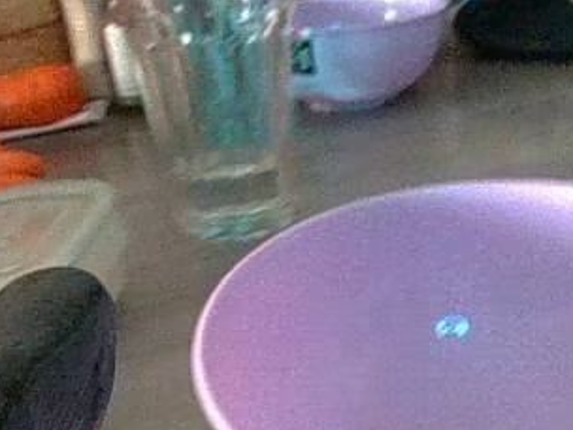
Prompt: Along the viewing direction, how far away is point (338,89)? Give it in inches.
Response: 19.3 inches.

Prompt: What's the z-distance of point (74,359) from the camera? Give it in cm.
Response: 8.3 centimetres.

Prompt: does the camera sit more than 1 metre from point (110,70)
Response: No.

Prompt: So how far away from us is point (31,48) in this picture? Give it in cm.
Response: 57.6 centimetres.

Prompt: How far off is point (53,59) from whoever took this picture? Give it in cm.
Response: 58.3 centimetres.

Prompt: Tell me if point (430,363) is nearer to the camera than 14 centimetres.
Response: No.

